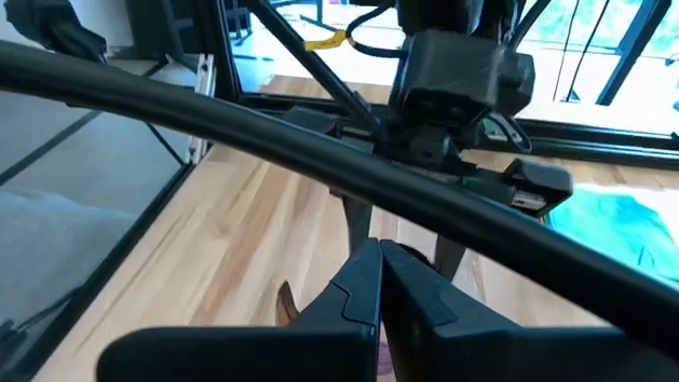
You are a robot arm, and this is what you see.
In the real scene, the spot at [227, 23] and the spot at [508, 180] are separated by 42.9 cm, point to point.
The z-distance from the camera to the spot at [151, 262] is 35.4 cm.
For the spot at [227, 23] versus the spot at [508, 180], closer to the camera is the spot at [508, 180].
Seen from the camera, the spot at [379, 257] lies at a depth of 9.0 cm.
The distance from the spot at [151, 262] to the spot at [70, 352] is 9.5 cm.
The spot at [70, 352] appears at a camera distance of 28.5 cm.
